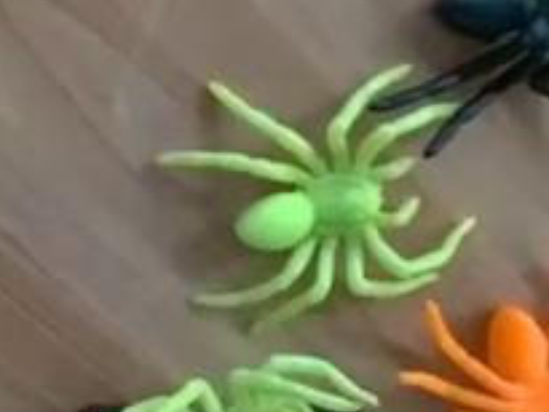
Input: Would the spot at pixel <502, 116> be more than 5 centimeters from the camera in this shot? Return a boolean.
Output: true
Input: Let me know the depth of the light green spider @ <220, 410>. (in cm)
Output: 10 centimeters
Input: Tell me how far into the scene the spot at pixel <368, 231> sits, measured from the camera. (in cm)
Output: 9 centimeters
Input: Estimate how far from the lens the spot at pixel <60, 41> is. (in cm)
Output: 9 centimeters
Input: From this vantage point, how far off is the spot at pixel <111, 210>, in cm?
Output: 9 centimeters
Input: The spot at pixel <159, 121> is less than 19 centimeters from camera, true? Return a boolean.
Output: true
